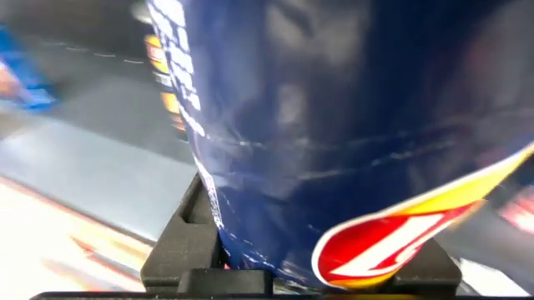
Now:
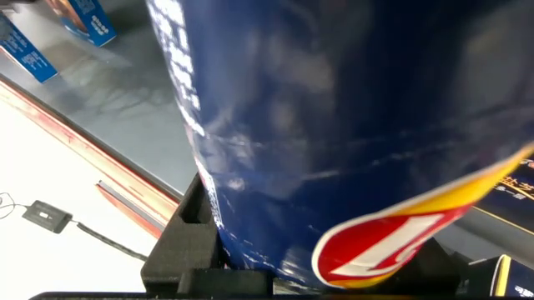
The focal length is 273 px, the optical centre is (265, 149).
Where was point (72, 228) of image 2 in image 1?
out of view
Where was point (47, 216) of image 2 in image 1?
out of view
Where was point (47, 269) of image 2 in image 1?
out of view
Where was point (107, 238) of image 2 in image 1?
out of view
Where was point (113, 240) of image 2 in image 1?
out of view
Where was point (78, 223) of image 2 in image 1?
out of view
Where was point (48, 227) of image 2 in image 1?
out of view
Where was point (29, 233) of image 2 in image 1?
out of view
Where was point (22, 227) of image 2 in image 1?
out of view
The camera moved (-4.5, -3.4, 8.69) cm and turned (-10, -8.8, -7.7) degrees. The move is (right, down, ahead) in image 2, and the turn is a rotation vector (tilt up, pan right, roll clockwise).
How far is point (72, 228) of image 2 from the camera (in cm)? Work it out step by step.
Same point in image 1: out of view, so can't triangulate
Depth by eye ≈ 118.0 cm
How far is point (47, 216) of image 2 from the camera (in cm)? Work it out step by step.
Same point in image 1: out of view, so can't triangulate
Depth by eye ≈ 117.8 cm
